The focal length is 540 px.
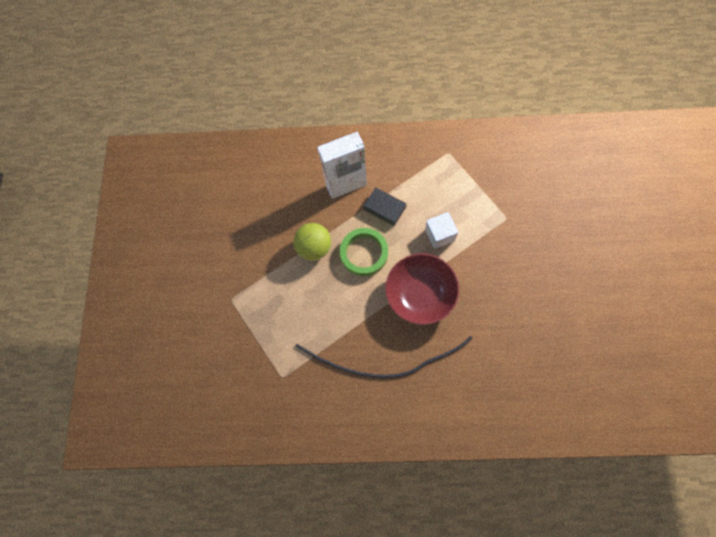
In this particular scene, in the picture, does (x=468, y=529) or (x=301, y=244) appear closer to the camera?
(x=301, y=244)

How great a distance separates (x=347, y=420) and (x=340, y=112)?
160.0 cm

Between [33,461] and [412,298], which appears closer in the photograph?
[412,298]

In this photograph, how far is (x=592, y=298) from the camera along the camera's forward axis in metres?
1.098

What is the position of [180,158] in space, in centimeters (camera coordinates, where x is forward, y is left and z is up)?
(124.5, 40.8, 25.4)

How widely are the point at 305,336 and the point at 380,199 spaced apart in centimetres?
33.0

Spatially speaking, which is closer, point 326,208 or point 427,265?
point 427,265

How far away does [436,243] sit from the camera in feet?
3.659

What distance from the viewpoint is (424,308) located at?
3.618 ft

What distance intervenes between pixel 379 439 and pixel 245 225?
20.93 inches

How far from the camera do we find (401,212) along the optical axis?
115.0 centimetres

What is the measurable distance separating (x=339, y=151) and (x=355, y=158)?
0.042 meters

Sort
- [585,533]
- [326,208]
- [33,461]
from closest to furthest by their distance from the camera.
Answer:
[326,208] → [585,533] → [33,461]

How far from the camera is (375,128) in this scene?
1245 mm

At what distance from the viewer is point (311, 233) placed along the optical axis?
1.092m

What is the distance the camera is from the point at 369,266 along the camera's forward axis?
1.115 meters

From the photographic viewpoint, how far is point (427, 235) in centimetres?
115.5

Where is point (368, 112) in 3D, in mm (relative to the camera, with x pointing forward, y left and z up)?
(2316, -46, 669)

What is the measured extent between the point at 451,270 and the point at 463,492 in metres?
1.080

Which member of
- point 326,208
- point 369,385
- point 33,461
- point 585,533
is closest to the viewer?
point 369,385

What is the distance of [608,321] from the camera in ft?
3.549

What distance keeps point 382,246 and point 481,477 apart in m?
1.108

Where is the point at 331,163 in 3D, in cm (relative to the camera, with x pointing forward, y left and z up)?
(105.6, 5.1, 20.4)
